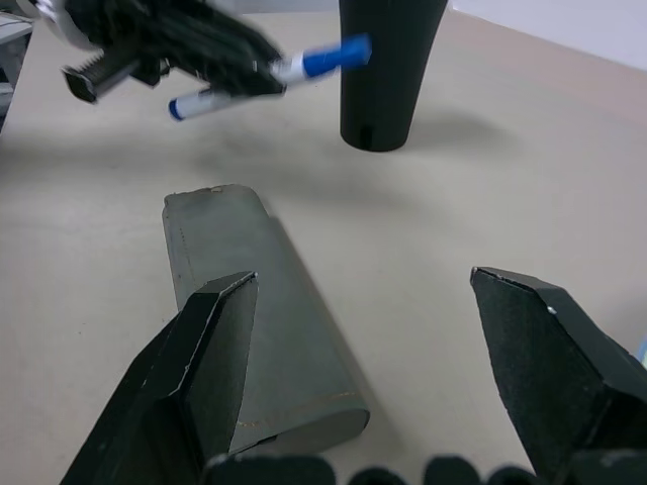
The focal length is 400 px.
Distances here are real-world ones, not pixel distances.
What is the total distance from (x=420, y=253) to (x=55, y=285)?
20.2cm

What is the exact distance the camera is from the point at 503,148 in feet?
1.150

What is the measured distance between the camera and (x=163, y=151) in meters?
0.317

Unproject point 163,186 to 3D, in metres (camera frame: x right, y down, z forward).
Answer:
(-0.110, -0.040, 0.281)

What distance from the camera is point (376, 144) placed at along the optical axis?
328 millimetres

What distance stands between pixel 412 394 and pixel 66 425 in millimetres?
140

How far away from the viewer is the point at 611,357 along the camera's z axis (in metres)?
0.062

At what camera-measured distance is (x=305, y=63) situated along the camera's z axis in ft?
0.666

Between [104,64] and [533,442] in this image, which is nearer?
[533,442]

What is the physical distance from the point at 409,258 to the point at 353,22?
16.8 cm

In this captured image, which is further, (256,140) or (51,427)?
(256,140)

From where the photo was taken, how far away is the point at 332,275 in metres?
0.222

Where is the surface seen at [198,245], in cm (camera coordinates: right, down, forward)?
(-5.9, 0.1, 19.6)

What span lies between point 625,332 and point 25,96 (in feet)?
1.719

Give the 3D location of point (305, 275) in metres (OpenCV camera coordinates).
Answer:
(-0.007, 0.018, 0.222)

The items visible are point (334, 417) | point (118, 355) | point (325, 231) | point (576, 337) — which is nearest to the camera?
point (576, 337)

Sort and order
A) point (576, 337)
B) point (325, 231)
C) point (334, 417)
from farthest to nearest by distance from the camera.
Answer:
1. point (325, 231)
2. point (334, 417)
3. point (576, 337)

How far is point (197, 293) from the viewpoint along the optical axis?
81mm

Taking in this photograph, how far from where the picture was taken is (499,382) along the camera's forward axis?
0.086m

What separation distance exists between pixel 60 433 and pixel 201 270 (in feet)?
0.270

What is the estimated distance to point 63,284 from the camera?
8.20 inches

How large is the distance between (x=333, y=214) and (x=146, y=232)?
11.8cm

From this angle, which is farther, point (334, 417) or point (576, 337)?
point (334, 417)
